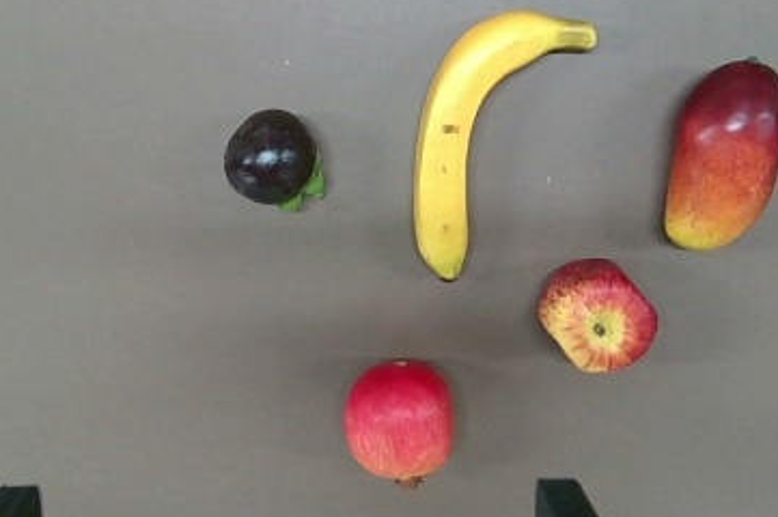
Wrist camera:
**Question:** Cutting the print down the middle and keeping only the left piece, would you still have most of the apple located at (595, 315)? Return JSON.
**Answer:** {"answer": "no"}

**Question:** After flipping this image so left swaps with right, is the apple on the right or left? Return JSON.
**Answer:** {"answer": "left"}

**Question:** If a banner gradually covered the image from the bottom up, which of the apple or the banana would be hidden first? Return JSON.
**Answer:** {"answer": "the apple"}

